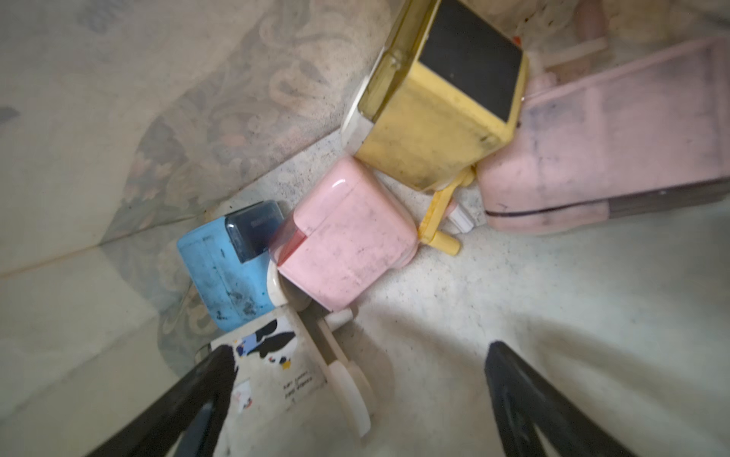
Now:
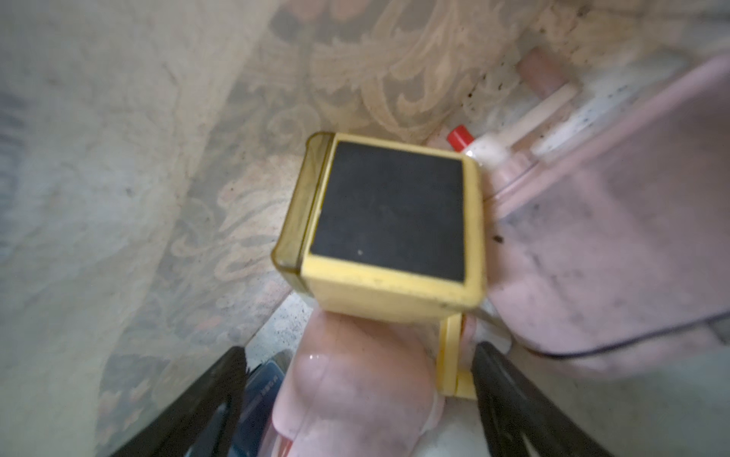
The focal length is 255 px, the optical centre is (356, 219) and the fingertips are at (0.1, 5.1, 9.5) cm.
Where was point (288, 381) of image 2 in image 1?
[314, 194]
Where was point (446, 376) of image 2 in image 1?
[428, 229]
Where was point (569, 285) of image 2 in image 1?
[547, 165]
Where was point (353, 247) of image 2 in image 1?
[448, 70]
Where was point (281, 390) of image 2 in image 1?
[307, 199]
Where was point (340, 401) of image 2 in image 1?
[354, 216]
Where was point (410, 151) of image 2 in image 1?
[493, 27]
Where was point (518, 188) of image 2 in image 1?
[544, 93]
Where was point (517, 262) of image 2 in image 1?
[522, 144]
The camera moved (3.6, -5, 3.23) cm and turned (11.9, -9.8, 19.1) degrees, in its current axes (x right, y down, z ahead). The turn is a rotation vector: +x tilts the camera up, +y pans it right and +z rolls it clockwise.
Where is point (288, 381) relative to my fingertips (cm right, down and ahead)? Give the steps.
In image 1: (314, 194)
Lens distortion: small, but non-square pixels can throw off triangulation
Depth ≈ 12.1 cm
Right of the camera ≈ -3.2 cm
Down from the camera ≈ 7.2 cm
From the fingertips = (right, down, depth) - fingertips = (-3.2, 7.2, 12.1) - (0.1, 5.1, 9.5) = (-3.3, 2.1, 2.6) cm
Between the fingers? no
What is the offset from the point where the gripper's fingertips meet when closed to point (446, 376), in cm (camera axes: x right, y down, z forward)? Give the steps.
In image 1: (428, 229)
Lens distortion: small
With the camera's turn undone = (428, 229) rotated by (-11.9, 9.8, -19.1) degrees = (488, 250)
Disparity in y = 250 - 376 = -126 px
Pixels from centre = 250 - 219 = 31 px
Depth = (focal length * move down - pixels from centre * move ahead) / disparity = (255 * (-5) - 31 * 3.23) / (-126) = (-1275 - 100.13) / (-126) = -1375.13 / (-126) = 10.9 cm
Right of the camera ≈ 3.9 cm
Down from the camera ≈ 6.2 cm
From the fingertips = (right, down, depth) - fingertips = (3.9, 6.2, 10.9) - (0.1, 5.1, 9.5) = (3.8, 1.1, 1.4) cm
Between the fingers? maybe
